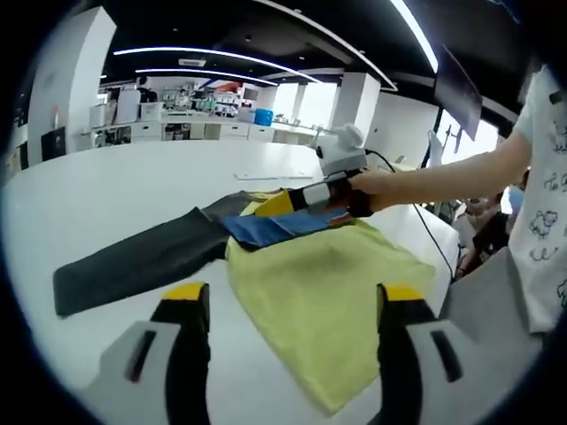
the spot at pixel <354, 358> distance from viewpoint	0.151 meters
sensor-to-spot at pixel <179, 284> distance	0.191 meters
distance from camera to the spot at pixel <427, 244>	0.426 meters
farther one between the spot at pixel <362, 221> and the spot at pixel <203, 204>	the spot at pixel <362, 221>
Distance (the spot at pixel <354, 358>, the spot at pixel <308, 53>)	5.412 meters
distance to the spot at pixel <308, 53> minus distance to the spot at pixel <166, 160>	3.057 meters
